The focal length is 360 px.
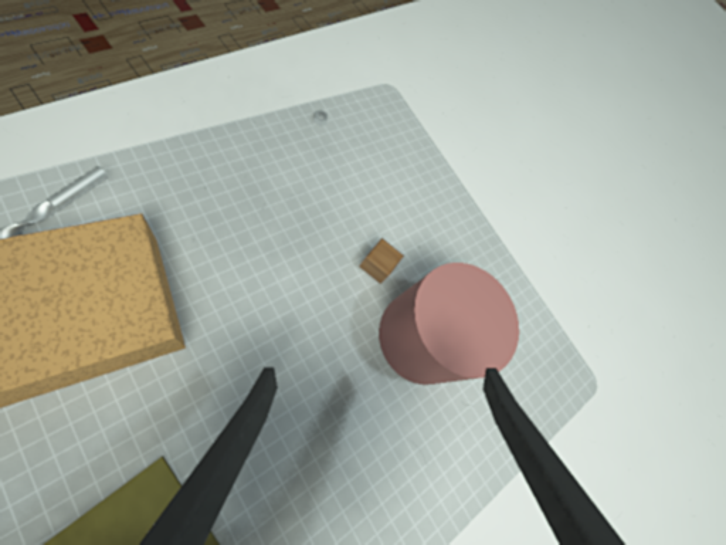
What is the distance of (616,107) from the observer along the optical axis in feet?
1.27

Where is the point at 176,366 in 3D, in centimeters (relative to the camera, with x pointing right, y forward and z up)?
(-9.6, 18.4, -4.8)

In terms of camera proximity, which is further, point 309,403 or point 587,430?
point 587,430

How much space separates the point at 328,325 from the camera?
0.21 meters

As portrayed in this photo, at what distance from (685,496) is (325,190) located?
1.056ft

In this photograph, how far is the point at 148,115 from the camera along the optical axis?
22.8 cm

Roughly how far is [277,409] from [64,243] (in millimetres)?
126

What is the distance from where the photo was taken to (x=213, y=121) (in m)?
0.24

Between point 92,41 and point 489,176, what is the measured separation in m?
1.34

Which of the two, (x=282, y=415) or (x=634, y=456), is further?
(x=634, y=456)

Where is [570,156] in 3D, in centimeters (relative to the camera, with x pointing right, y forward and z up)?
(19.4, 33.5, 10.8)

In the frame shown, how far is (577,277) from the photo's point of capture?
0.29m

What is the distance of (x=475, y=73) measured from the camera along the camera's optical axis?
337 mm

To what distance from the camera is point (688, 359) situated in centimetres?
29.0

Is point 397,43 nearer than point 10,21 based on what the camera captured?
Yes

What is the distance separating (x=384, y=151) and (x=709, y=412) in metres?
0.32

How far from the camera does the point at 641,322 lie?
0.29m
